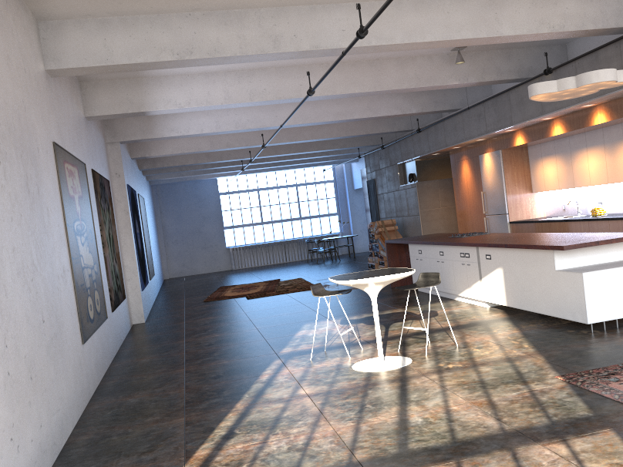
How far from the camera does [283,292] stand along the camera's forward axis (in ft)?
50.3

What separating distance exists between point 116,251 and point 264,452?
7905mm

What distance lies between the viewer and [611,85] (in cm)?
772

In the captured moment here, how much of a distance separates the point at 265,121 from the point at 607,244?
24.7 ft

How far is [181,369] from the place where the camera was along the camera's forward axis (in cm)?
811

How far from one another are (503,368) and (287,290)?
9.66 meters

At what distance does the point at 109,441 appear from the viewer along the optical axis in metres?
5.52

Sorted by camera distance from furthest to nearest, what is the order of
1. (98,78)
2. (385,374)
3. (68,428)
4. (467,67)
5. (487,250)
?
(467,67) → (98,78) → (487,250) → (385,374) → (68,428)

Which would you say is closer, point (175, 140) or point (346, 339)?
point (346, 339)

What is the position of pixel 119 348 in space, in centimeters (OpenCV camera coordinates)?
(-289, 174, 1033)

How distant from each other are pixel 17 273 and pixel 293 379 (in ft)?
9.75

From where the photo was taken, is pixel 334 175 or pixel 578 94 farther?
pixel 334 175

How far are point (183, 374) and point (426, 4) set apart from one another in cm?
513

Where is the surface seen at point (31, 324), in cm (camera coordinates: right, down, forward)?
(-207, 67, 508)

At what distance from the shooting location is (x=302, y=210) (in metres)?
27.0

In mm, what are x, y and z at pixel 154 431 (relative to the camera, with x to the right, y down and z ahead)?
(-1299, 1641, 5656)

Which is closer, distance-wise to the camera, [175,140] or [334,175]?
[175,140]

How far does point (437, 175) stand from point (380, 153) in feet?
8.87

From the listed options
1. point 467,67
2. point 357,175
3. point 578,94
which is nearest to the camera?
point 578,94

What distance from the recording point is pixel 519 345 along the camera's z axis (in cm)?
703

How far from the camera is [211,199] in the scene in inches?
1035

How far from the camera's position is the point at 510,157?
1311 centimetres

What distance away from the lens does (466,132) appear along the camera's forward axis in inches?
527
